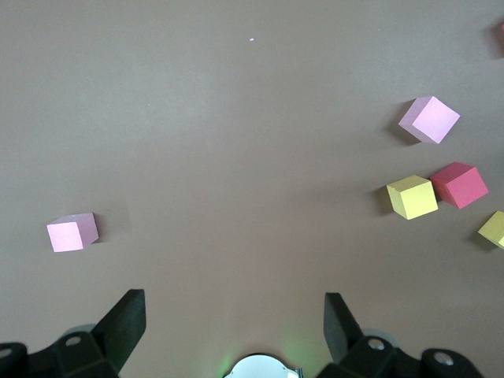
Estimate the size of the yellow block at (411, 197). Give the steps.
True span: about 7.8 cm
Opposite edges: (392, 204), (432, 190)
Span in pixels = sqrt((432 - 392)^2 + (204 - 190)^2) = 42 px
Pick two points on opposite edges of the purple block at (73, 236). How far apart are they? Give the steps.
True span: about 7.3 cm
Opposite edges: (69, 216), (77, 250)
Span in pixels = sqrt((77 - 69)^2 + (250 - 216)^2) = 35 px
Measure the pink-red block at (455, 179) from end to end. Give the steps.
True span: about 8.1 cm
Opposite edges: (448, 166), (470, 203)
Span in pixels = sqrt((470 - 448)^2 + (203 - 166)^2) = 43 px
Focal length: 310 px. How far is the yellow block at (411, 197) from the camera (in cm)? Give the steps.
Depth = focal length * true span / span in pixels = 310 * 7.8 / 42 = 57.6 cm
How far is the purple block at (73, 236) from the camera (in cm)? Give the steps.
Depth = focal length * true span / span in pixels = 310 * 7.3 / 35 = 64.7 cm
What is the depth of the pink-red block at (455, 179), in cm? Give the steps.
Depth = focal length * true span / span in pixels = 310 * 8.1 / 43 = 58.4 cm
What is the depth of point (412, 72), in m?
0.58
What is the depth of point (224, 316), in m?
0.71
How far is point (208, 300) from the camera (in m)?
0.70
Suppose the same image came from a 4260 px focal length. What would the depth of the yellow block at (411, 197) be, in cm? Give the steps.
Depth = focal length * true span / span in pixels = 4260 * 7.8 / 42 = 791.1 cm
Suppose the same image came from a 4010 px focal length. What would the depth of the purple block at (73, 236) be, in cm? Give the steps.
Depth = focal length * true span / span in pixels = 4010 * 7.3 / 35 = 836.4 cm
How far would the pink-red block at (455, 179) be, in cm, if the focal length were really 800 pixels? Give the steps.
Depth = focal length * true span / span in pixels = 800 * 8.1 / 43 = 150.7 cm
